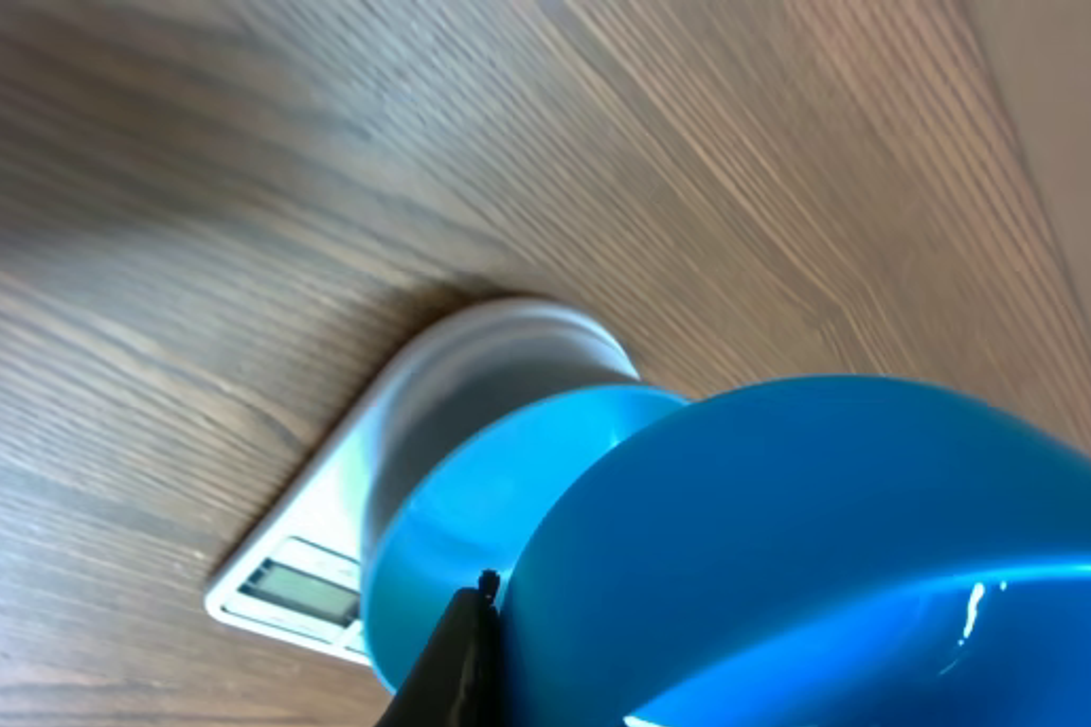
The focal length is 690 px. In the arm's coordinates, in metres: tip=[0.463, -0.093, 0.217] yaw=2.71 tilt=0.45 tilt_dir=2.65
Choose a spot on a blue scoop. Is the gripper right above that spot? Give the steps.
Blue scoop: at (939, 626)
Going straight down, the gripper lands at: (268, 232)
Offset right in the image ≈ 0.060 m
Offset up in the image ≈ -0.004 m
Image right, in the arm's axes = (cos(yaw), sin(yaw)) = (cos(2.71), sin(2.71)) = (-0.908, 0.418)
Image up, in the arm's axes = (-sin(yaw), cos(yaw)) = (-0.418, -0.908)
Move = offset right * image right + offset up * image up = 0.060 * (-0.908, 0.418) + (-0.004) * (-0.418, -0.908) = (-0.053, 0.029) m
Goal = tip + move = (0.463, -0.093) + (-0.053, 0.029) = (0.410, -0.064) m
Distance to move = sqrt((-0.053)^2 + 0.029^2) = 0.060 m
Lined up (within 0.02 m)? 0.060 >= 0.02, so no
